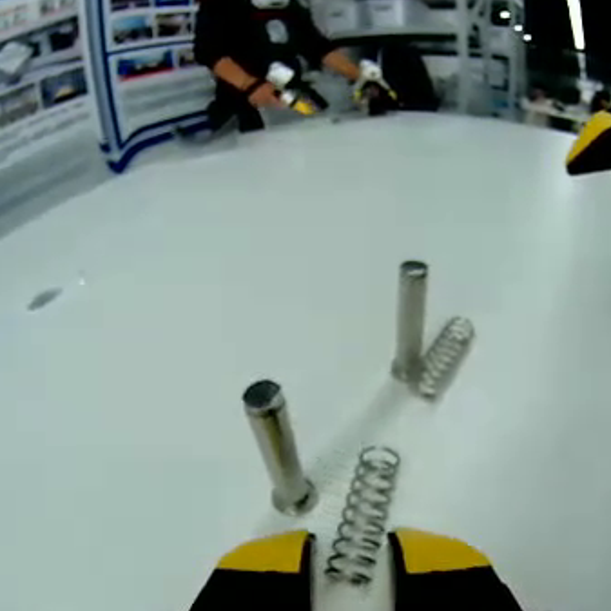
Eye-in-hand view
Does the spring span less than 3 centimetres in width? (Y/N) Y.
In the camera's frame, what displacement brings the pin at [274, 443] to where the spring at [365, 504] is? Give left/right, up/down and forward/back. Right by 2.8 centimetres / down by 2.9 centimetres / forward by 2.5 centimetres.
